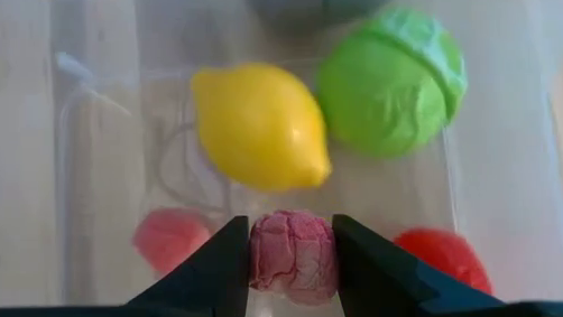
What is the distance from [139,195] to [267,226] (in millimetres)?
85

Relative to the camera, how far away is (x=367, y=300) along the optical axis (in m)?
0.078

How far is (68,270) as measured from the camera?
0.156 m

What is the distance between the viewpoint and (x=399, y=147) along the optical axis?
0.121 meters

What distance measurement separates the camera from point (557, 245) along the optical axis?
15.3 centimetres

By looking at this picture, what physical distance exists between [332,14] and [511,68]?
81mm

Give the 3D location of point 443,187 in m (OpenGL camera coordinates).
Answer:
(0.068, -0.012, -0.157)

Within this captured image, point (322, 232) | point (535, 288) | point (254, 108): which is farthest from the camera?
point (535, 288)

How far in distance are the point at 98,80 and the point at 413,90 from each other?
0.138 m

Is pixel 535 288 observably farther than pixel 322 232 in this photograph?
Yes

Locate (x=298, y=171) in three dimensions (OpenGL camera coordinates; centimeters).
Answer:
(0.6, -0.5, -13.0)

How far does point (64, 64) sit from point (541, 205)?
220mm

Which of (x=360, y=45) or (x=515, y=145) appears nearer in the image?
(x=360, y=45)

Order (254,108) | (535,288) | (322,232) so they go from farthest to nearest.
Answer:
1. (535,288)
2. (254,108)
3. (322,232)

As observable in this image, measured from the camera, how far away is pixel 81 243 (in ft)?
0.514

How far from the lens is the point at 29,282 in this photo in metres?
0.156

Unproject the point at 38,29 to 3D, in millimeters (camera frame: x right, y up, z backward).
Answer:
(-119, 63, -171)

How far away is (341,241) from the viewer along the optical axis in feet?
0.302

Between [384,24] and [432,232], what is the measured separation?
79 millimetres

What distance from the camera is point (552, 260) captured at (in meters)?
0.152

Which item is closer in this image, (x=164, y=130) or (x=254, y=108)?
(x=254, y=108)

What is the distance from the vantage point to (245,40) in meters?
0.168

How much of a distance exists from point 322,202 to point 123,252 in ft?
0.295
